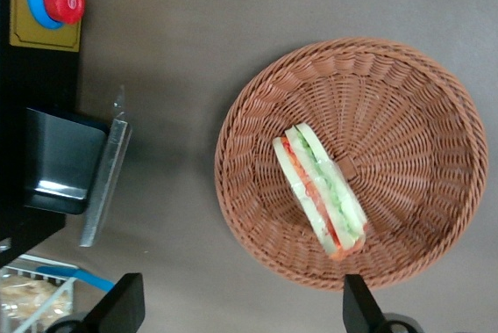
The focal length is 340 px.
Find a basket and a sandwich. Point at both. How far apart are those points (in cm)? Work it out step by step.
Basket: at (409, 112), depth ≈ 38.4 cm
Sandwich: at (321, 190), depth ≈ 34.2 cm
Gap in the image plane ≈ 13.6 cm
Depth gap = 38.4 - 34.2 = 4.2 cm
Straight-line distance = √(gap in the image plane² + depth gap²) = √(13.6² + 4.2²) = 14.2 cm
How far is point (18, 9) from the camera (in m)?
0.29
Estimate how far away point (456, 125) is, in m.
0.35
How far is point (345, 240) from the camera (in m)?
0.32
